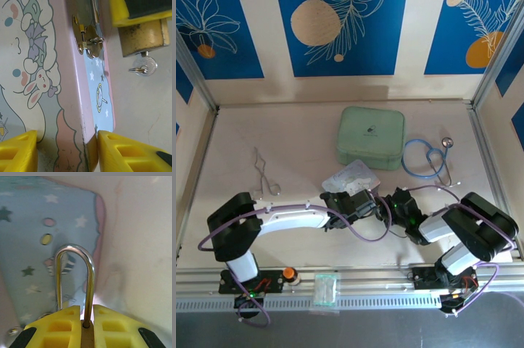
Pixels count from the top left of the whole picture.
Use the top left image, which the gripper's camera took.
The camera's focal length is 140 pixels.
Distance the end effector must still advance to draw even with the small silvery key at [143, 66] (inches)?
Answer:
approx. 1.7 in
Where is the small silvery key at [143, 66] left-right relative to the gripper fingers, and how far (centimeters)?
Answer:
right by 6.2 cm
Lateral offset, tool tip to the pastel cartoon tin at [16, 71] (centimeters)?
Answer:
left by 3.4 cm
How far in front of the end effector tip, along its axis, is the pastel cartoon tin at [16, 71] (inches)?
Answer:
approx. 0.6 in
